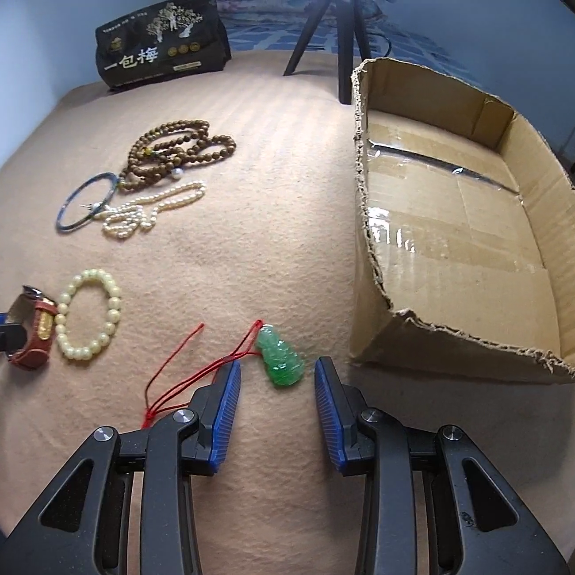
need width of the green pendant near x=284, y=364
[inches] 0.6 inches
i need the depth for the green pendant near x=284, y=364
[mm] 121 millimetres
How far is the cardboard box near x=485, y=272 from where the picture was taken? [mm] 130 millimetres
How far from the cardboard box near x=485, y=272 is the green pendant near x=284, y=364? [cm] 13.2 centimetres
